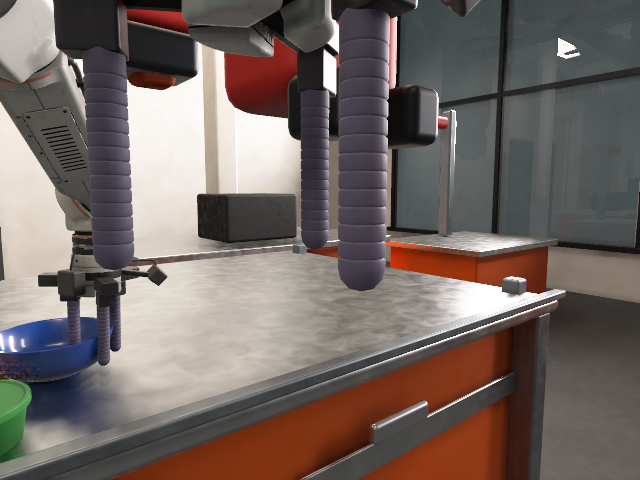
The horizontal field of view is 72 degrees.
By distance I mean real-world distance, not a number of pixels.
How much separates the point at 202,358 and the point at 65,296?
9.17 inches

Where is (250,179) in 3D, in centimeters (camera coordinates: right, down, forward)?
(-93.5, -81.4, 595.4)

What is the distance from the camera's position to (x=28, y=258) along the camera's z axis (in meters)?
4.44

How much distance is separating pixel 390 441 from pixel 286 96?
27.37 inches

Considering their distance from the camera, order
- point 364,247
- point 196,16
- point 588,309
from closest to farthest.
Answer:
1. point 364,247
2. point 196,16
3. point 588,309

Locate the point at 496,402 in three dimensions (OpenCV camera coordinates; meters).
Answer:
(0.475, 0.437, 1.190)

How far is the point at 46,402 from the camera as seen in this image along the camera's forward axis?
23.39 inches

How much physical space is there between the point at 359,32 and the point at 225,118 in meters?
4.01

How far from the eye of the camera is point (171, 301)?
1.13 meters

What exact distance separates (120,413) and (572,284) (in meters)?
5.23

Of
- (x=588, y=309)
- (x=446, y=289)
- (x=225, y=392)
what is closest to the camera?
(x=225, y=392)

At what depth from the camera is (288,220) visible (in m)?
3.06

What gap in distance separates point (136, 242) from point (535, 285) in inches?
120.90

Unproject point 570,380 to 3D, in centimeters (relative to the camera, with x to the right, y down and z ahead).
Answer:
(146.3, 82.1, 258.3)

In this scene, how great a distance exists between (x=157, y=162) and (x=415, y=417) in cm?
493.3

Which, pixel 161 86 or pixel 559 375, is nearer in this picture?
pixel 161 86

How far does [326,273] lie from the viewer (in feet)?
4.97

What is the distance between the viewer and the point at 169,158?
524.5 cm

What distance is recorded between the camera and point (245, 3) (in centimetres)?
16.7

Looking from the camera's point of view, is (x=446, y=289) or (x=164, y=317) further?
(x=446, y=289)

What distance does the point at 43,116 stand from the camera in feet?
1.57

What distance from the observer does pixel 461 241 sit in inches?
138.19

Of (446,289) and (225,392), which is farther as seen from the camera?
(446,289)
